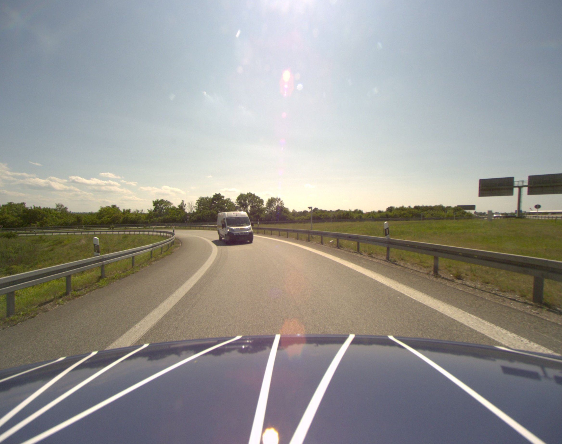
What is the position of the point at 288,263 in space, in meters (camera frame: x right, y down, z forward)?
(0.29, 1.60, 8.34)

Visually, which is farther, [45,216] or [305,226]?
[45,216]

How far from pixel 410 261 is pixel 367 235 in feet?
36.9

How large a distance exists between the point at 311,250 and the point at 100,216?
306 feet

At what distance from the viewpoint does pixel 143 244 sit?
22.1 m

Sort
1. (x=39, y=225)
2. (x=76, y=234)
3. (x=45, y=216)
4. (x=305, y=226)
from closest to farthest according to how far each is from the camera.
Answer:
(x=305, y=226) → (x=76, y=234) → (x=39, y=225) → (x=45, y=216)

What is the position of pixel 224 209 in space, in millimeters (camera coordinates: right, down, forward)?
(-17576, -4000, 68030)

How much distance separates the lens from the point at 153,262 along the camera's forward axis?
1040cm

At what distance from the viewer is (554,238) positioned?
12004mm

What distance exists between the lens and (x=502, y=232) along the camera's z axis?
15.6 meters

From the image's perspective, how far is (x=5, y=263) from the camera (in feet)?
102

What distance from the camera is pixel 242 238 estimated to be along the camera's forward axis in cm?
1571

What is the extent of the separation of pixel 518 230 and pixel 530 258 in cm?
1375

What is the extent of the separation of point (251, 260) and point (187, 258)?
12.1 feet

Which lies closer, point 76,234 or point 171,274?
point 171,274

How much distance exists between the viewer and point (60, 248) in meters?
38.4

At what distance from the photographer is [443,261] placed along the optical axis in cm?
520

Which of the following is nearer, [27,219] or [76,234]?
[76,234]

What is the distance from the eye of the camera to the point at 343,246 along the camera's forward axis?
11473 mm

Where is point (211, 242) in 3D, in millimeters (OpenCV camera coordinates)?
(-6065, 1807, 18972)

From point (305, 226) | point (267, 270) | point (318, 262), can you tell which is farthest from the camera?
point (305, 226)

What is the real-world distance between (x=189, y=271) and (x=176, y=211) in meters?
75.2

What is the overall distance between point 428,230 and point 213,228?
35125 mm
